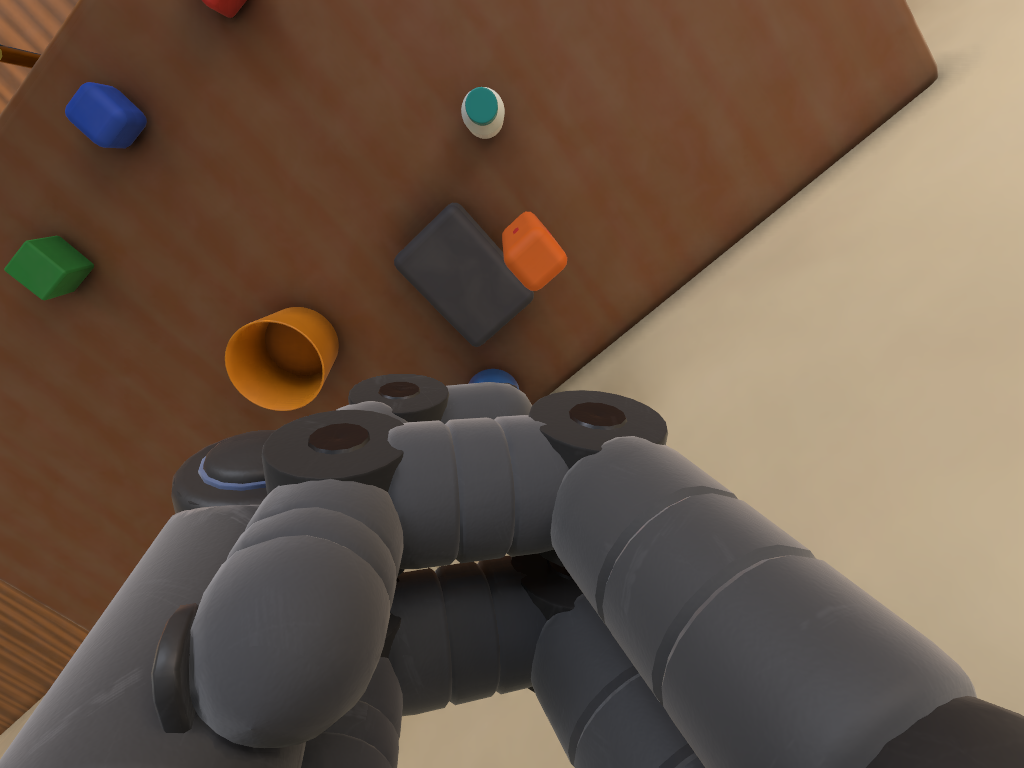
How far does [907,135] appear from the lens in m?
0.499

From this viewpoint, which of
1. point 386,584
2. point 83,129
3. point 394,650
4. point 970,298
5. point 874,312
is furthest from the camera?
point 83,129

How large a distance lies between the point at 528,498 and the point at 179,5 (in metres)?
0.637

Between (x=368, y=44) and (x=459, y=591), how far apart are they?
0.568 metres

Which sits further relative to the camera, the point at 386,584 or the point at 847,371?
the point at 847,371

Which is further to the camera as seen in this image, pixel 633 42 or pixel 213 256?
pixel 213 256

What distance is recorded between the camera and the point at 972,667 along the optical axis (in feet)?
0.633

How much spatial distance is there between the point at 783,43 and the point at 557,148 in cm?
23.9

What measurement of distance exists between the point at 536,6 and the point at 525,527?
567 millimetres

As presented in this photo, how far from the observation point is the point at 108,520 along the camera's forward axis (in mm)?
711

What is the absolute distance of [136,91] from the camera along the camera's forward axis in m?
0.518

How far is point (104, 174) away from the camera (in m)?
0.546

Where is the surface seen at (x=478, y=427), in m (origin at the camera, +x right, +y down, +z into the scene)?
(-0.005, 0.007, 0.082)

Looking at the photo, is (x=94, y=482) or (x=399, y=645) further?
(x=94, y=482)

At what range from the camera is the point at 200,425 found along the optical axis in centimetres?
66.0

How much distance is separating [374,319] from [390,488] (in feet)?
1.853

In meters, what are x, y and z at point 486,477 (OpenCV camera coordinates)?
(-0.004, 0.014, 0.077)

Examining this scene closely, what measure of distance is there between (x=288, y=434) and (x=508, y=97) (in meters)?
0.539

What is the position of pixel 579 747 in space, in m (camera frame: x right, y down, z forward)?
(0.010, 0.053, 0.077)

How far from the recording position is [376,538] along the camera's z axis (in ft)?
0.214

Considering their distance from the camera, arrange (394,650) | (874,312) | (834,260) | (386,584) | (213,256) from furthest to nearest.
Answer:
1. (213,256)
2. (834,260)
3. (874,312)
4. (394,650)
5. (386,584)

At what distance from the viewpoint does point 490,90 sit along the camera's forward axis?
1.349ft

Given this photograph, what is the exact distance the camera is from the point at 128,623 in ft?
0.199
